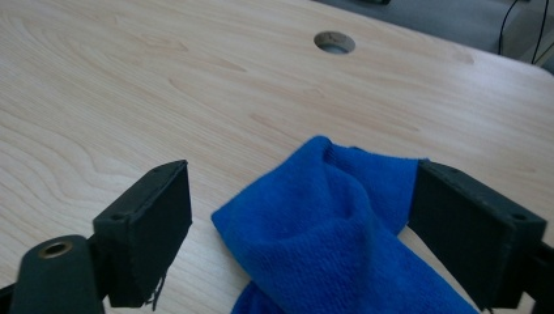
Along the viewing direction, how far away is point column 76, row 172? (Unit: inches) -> 8.1 in.
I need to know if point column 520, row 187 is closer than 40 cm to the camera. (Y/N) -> Y.
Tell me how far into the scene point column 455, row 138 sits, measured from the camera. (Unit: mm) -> 257 mm.
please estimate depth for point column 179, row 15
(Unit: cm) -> 35.0 cm.
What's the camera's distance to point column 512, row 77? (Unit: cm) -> 32.0 cm.
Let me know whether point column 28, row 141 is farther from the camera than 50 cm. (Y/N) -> N.
